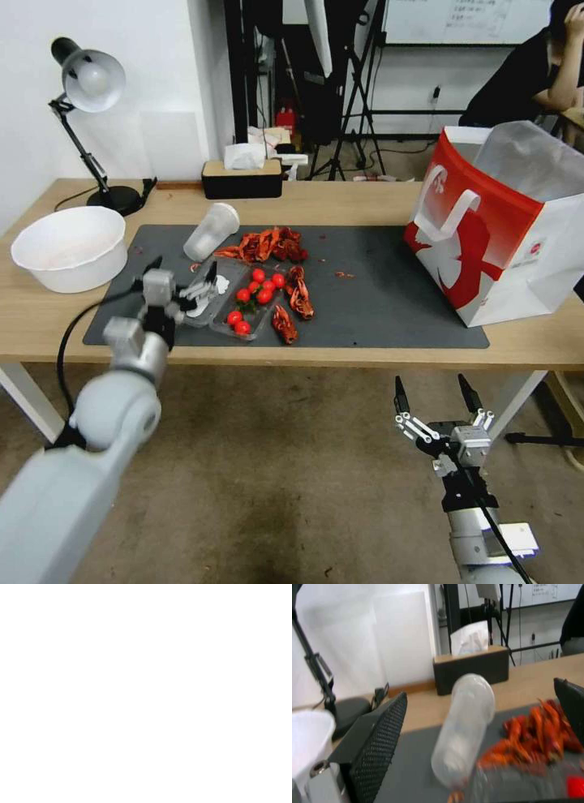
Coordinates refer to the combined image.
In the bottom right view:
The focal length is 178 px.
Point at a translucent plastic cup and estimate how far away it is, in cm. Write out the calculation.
Location: (465, 728)
Edges: (442, 725), (483, 738)
Apparent size = sqrt((483 - 442)^2 + (738 - 725)^2) = 43 px
Real size ≈ 7.5 cm
Depth = focal length * real size / apparent size = 178 * 7.5 / 43 = 31.0 cm
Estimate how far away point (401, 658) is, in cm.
56.2
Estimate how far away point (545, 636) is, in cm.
272.6
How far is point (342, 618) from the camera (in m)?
0.551
